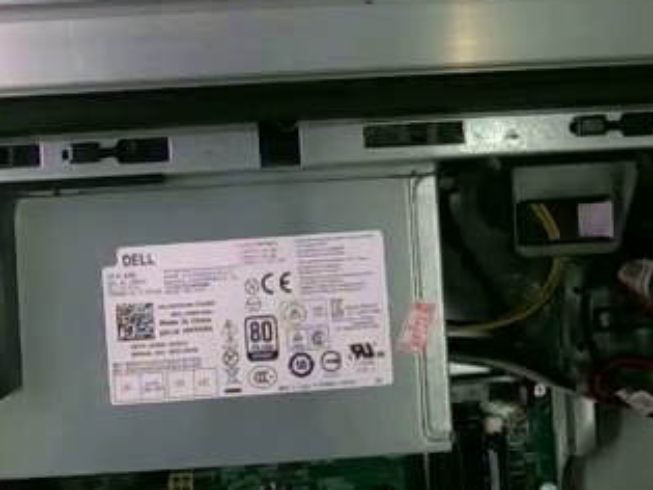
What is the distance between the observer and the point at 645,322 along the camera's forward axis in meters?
0.403

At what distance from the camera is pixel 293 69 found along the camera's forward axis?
38.5 cm

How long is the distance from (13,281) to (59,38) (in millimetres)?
190

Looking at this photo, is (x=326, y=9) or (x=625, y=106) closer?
(x=625, y=106)

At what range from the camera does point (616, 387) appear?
339 millimetres

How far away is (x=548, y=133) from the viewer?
0.755ft

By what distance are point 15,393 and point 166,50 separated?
0.208 meters

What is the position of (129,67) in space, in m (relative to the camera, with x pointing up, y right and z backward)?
(0.082, -0.091, -0.371)

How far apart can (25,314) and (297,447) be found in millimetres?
82

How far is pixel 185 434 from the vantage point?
222 mm

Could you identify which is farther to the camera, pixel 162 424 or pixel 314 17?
pixel 314 17

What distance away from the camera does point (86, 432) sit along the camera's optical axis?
217 millimetres

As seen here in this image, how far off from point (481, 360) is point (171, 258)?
20.1 cm

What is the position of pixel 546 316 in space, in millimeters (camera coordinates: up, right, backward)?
(-32, 99, -399)

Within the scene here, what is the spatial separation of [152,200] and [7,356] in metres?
0.057

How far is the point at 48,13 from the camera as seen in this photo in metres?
0.364

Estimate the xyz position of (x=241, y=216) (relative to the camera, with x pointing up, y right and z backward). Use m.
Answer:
(0.008, -0.023, -0.224)

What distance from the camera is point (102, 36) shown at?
368mm

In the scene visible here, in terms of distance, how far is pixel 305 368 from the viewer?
0.228m

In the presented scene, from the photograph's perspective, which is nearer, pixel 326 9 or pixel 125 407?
pixel 125 407

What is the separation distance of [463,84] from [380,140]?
2.7cm
